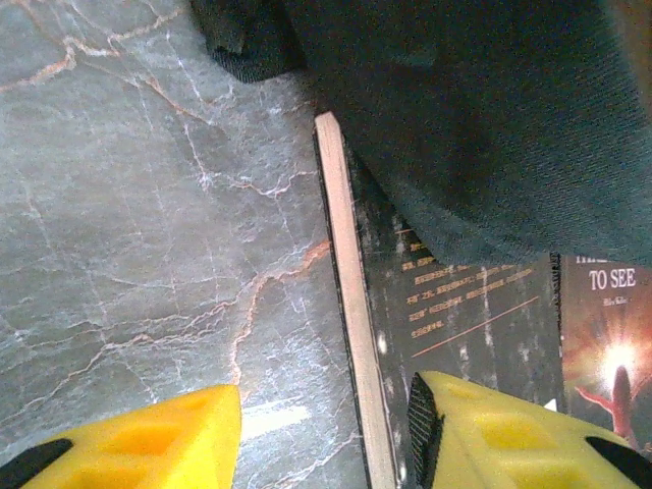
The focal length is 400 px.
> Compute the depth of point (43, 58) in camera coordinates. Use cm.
11.4 centimetres.
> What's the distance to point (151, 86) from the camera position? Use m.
0.130 metres.
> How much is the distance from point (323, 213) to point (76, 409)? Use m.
0.107 metres.
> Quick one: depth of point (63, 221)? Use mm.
116 millimetres.
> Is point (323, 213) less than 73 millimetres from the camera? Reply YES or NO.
NO.
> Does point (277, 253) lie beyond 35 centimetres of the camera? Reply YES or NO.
NO.
